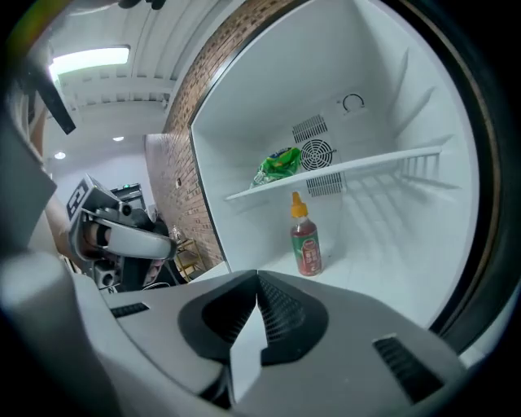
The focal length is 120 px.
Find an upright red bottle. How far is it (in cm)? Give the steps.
Pixel: (307, 242)
Edge pixels: (290, 236), (317, 232)
Span in pixels = sqrt((317 - 290)^2 + (236 - 232)^2) = 27 px
Actual span: about 5.4 cm
Depth = focal length * actual span / span in pixels = 120 * 5.4 / 27 = 24.0 cm
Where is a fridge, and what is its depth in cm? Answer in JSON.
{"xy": [245, 107], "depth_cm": 22.1}
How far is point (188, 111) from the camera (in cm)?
88.2
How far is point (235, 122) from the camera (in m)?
0.267
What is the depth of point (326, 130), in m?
0.238
